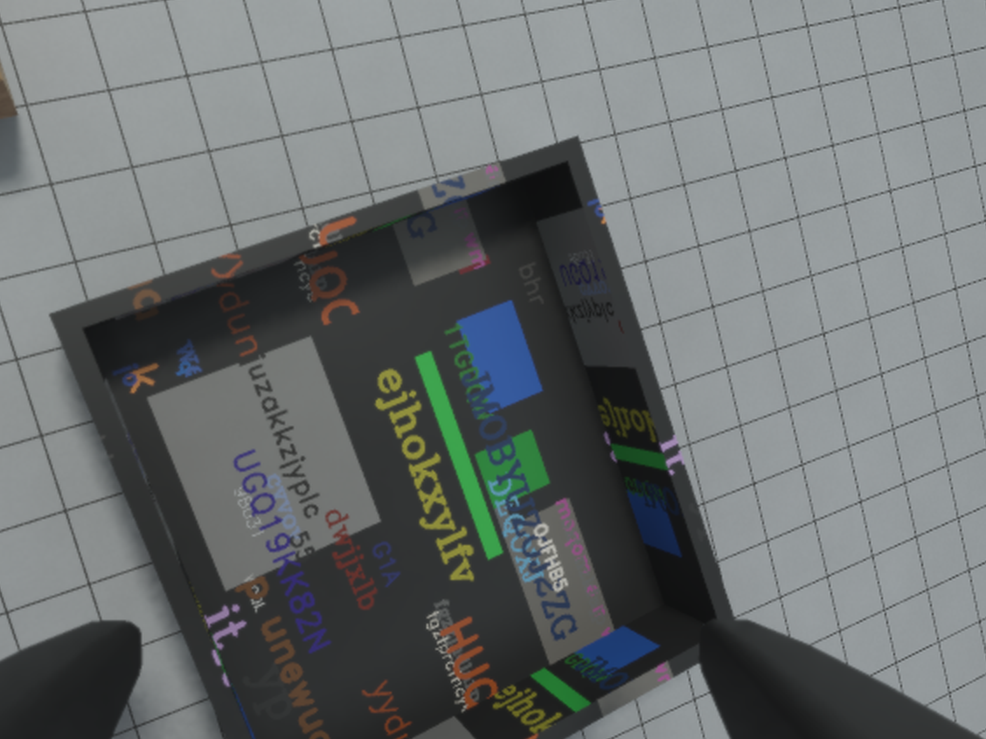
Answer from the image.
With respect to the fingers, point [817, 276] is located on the right.
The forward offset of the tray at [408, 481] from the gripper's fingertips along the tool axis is 2.2 in.
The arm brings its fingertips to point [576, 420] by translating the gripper 1.2 in to the right, 0.6 in up and 2.7 in forward.
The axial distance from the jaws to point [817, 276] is 3.7 in.
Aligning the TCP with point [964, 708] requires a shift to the right.
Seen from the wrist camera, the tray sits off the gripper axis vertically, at 0.3 in up.
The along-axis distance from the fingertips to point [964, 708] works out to 3.6 in.
